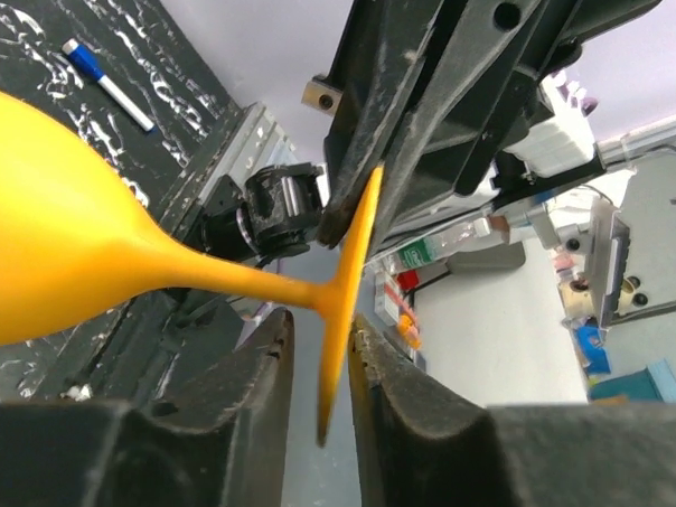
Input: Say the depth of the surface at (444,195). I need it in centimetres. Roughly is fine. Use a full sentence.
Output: The surface at (444,195) is at a depth of 18 cm.
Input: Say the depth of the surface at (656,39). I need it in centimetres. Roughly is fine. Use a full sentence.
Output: The surface at (656,39) is at a depth of 61 cm.
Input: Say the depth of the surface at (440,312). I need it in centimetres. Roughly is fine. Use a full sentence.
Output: The surface at (440,312) is at a depth of 295 cm.
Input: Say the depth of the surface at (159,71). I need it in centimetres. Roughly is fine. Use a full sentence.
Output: The surface at (159,71) is at a depth of 57 cm.
